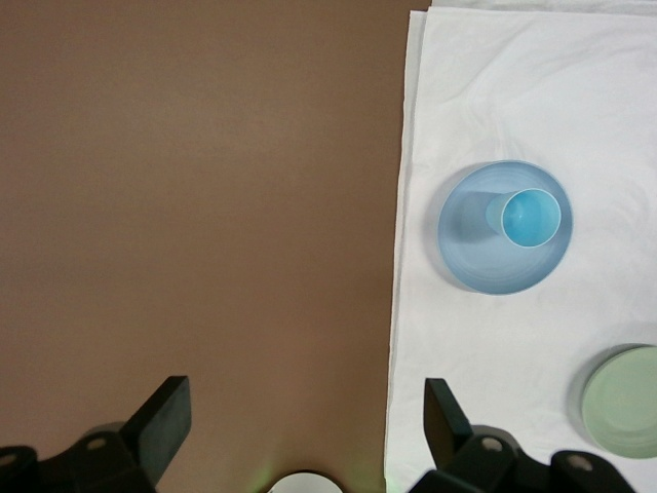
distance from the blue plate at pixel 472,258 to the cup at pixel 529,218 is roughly 9.6 cm
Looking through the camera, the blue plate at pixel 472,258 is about 59.2 cm away.
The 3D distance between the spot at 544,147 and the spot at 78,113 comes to 67.7 cm.
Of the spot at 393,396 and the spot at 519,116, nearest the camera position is the spot at 519,116.
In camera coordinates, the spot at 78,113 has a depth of 57.3 cm.
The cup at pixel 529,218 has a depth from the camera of 54.5 cm.
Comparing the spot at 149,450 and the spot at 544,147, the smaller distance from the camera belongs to the spot at 149,450.
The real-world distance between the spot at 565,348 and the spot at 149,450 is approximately 67.4 cm.
